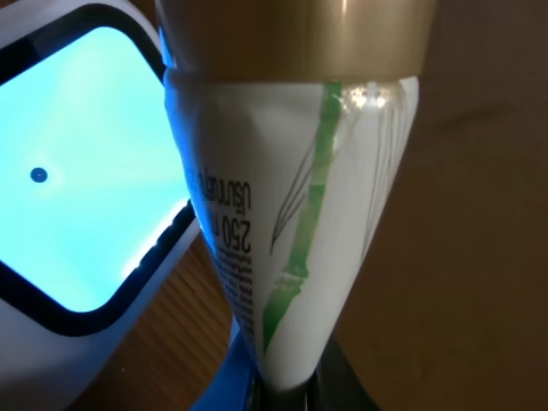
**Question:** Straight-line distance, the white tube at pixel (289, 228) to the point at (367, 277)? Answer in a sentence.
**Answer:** The distance of the white tube at pixel (289, 228) from the point at (367, 277) is about 208 millimetres.

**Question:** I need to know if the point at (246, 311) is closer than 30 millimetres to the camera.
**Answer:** no

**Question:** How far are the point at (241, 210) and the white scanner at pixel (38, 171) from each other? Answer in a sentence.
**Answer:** The straight-line distance between the point at (241, 210) and the white scanner at pixel (38, 171) is 69 millimetres.

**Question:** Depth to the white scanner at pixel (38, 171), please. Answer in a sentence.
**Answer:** The distance from the camera to the white scanner at pixel (38, 171) comes out to 99 millimetres.

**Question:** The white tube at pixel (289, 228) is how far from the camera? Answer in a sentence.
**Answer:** The estimated depth of the white tube at pixel (289, 228) from the camera is 60 millimetres.

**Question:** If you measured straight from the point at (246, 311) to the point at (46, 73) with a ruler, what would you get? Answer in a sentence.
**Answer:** As the crow flies, the point at (246, 311) to the point at (46, 73) is 83 millimetres.

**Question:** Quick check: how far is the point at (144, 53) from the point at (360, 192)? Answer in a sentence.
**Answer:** Measured in 3D, the distance from the point at (144, 53) to the point at (360, 192) is 94 millimetres.

